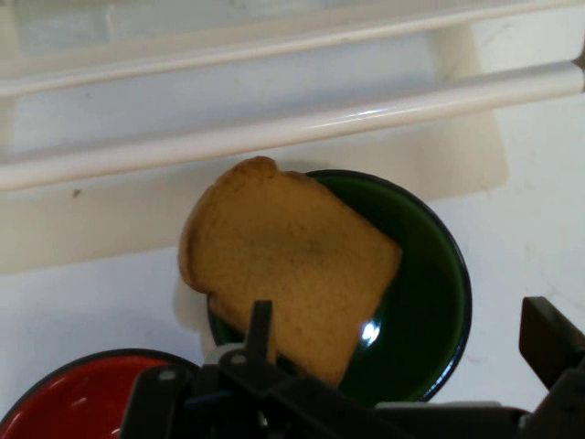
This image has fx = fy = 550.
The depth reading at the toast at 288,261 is 13 in.
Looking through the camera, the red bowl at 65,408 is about 13 in away.
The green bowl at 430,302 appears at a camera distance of 13 in.
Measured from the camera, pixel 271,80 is 17 in away.
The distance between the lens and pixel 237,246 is 12 in.
